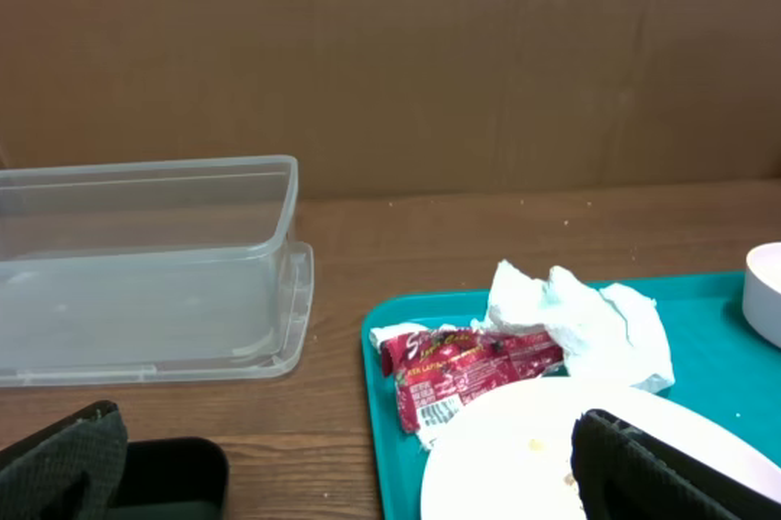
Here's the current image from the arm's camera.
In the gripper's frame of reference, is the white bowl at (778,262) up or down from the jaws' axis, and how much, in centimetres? down by 9.2
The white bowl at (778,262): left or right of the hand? right
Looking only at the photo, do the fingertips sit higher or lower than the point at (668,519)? higher
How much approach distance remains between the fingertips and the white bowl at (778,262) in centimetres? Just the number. 26.5
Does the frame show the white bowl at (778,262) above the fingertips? yes
